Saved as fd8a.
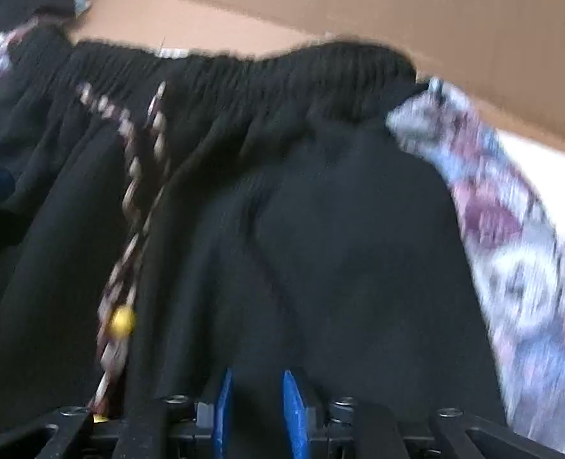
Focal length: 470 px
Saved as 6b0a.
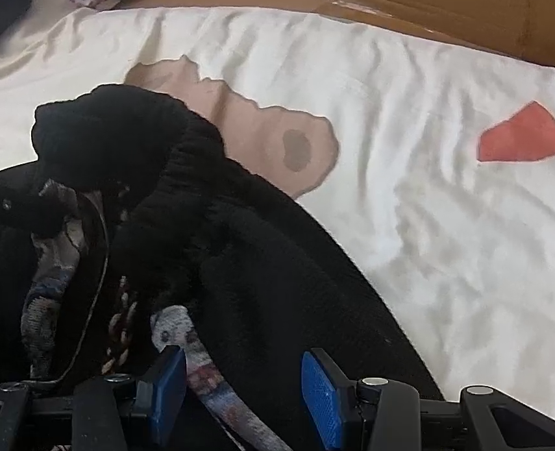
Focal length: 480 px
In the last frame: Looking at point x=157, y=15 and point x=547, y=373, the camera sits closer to point x=547, y=373.
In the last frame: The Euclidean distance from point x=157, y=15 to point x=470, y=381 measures 446 mm.
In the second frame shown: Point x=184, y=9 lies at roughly 472 mm from the camera.
